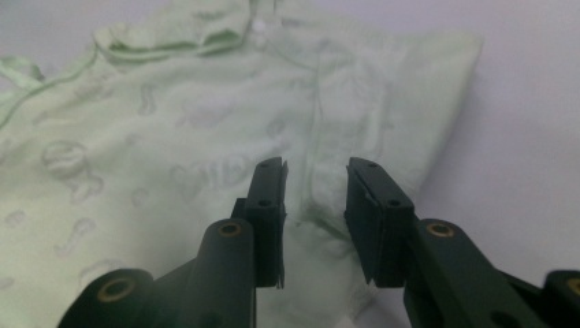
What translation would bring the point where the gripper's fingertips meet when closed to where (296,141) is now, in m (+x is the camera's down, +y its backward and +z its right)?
(-0.016, -0.022, -0.006)

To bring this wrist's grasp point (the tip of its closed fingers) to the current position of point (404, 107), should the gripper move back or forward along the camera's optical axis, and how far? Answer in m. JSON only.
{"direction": "forward", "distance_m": 0.020}

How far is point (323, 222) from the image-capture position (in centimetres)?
11.1

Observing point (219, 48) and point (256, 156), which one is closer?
point (256, 156)

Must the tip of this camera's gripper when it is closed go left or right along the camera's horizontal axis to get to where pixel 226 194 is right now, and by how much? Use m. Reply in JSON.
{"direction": "left", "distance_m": 0.034}

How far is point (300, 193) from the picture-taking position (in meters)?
0.12

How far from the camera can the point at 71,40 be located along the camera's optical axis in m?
0.20

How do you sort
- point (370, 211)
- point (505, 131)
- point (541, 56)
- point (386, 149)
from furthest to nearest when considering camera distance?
point (541, 56) → point (505, 131) → point (386, 149) → point (370, 211)

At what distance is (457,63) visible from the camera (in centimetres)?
12.3

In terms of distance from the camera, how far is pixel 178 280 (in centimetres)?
6.4

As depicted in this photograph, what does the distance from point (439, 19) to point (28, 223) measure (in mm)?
235

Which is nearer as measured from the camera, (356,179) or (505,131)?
(356,179)

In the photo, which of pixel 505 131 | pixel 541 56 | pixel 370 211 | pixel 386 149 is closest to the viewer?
pixel 370 211

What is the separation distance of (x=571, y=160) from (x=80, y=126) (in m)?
0.22

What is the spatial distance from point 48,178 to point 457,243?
0.542 feet

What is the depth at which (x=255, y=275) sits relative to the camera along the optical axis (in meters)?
0.06

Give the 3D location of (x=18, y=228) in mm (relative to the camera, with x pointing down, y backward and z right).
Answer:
(29, -129, -118)

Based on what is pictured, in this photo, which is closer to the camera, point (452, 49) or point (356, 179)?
point (356, 179)

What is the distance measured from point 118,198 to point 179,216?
34 mm

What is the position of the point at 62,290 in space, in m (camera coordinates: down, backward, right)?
(0.048, -0.112, -0.086)

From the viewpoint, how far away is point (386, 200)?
71 mm

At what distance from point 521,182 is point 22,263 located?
0.655 feet

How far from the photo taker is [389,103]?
137mm

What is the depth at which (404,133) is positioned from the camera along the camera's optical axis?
108 millimetres

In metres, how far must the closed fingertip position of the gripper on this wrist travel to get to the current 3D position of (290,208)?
0.01

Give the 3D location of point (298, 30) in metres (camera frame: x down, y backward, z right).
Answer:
(-0.078, -0.175, 0.006)

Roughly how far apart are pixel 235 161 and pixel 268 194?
5.4cm
